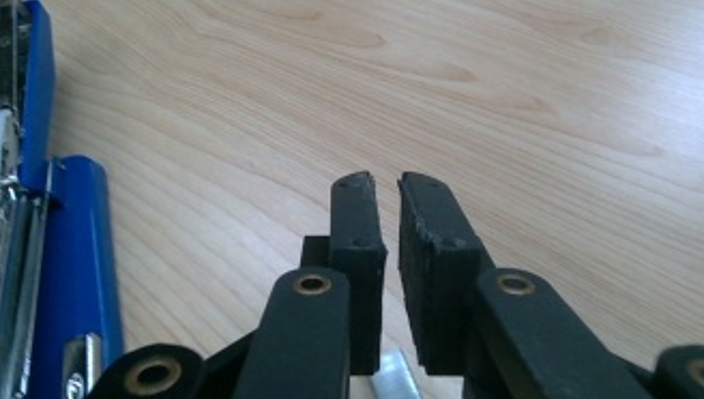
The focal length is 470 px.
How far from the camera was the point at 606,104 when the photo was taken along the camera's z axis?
204 millimetres

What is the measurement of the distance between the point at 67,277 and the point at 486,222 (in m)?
0.15

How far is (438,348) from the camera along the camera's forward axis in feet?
0.25

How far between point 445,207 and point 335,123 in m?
0.13

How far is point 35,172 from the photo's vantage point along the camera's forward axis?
170 millimetres

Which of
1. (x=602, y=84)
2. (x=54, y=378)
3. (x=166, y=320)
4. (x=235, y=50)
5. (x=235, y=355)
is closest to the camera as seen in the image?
(x=235, y=355)

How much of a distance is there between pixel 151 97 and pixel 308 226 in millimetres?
111

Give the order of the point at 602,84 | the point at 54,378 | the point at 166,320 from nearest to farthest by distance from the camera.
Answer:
1. the point at 54,378
2. the point at 166,320
3. the point at 602,84

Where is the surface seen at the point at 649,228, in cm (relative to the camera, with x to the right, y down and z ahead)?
(10.9, 1.1, 17.0)

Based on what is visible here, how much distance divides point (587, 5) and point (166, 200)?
231 mm

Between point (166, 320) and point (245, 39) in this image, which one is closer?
point (166, 320)

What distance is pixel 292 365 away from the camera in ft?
0.18

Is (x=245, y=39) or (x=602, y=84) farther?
(x=245, y=39)

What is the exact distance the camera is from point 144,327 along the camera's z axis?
0.534 ft

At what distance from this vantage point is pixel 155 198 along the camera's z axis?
0.19 meters

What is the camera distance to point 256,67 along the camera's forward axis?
9.19 inches

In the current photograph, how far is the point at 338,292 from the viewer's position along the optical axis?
0.227 feet

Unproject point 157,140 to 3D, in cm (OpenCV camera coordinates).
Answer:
(-8.8, -2.7, 21.0)

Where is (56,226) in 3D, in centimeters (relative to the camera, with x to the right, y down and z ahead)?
(-11.1, 1.0, 17.4)

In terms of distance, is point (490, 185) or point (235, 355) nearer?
point (235, 355)

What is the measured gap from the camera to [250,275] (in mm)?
171

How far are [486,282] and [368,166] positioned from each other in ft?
0.41

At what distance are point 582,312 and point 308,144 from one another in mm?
123
